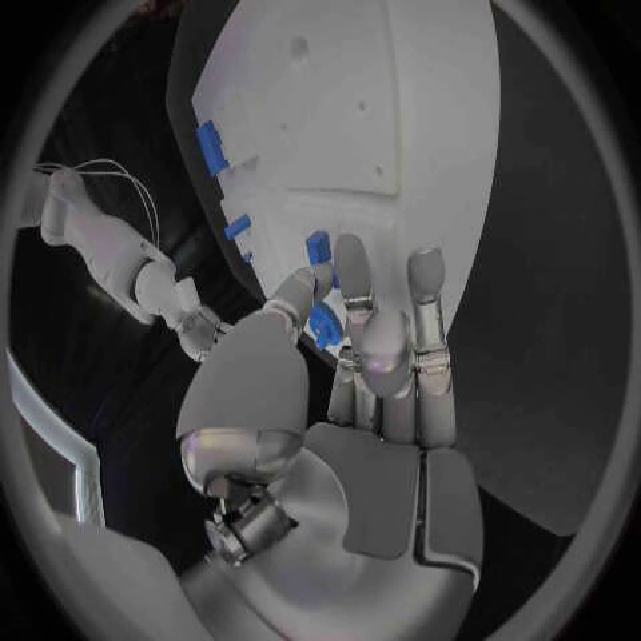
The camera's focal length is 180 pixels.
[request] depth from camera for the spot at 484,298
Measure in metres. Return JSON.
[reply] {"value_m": 0.092}
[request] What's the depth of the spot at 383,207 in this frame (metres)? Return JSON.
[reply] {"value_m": 0.109}
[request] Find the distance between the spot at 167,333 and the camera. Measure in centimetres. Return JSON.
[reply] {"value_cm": 111.0}
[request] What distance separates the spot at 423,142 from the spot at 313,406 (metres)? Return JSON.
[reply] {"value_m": 0.731}
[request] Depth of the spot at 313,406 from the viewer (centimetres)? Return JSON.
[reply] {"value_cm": 70.1}
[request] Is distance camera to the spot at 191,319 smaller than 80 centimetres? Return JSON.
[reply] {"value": true}
